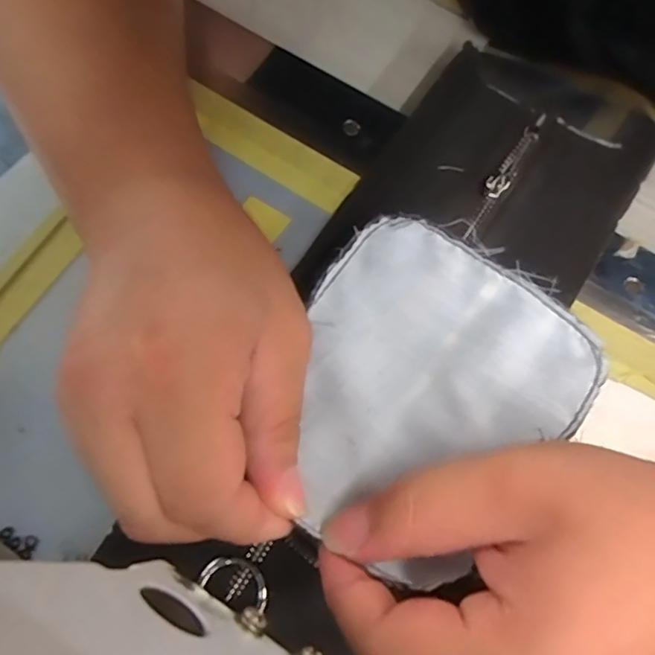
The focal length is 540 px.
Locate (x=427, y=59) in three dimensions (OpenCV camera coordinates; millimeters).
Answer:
(59, -157, 317)

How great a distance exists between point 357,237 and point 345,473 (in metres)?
0.10

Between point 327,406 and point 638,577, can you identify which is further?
point 327,406

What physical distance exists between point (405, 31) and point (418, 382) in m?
0.22

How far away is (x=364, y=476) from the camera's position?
0.20 m

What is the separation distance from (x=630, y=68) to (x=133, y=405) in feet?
0.92

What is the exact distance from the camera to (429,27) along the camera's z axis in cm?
32.2

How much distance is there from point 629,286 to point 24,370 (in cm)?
28.6

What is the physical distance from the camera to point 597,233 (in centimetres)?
26.0

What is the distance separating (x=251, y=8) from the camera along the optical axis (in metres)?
0.33

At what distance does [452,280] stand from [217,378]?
12.6cm

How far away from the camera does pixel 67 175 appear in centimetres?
20.7

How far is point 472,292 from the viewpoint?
0.23m

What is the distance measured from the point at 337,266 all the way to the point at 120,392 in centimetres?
11.2

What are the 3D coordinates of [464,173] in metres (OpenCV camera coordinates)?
(0.069, -0.077, 0.273)

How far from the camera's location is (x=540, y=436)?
8.33 inches

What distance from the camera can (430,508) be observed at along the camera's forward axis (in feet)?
0.56

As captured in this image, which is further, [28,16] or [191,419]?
[28,16]

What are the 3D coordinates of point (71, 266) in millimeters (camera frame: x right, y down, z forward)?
(-124, -29, 261)

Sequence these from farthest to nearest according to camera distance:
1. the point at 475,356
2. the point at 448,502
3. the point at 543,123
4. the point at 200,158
the point at 543,123
the point at 475,356
the point at 200,158
the point at 448,502

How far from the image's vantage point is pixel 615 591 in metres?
0.14

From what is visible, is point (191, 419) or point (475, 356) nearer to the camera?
point (191, 419)

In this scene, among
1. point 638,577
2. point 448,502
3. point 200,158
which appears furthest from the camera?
point 200,158
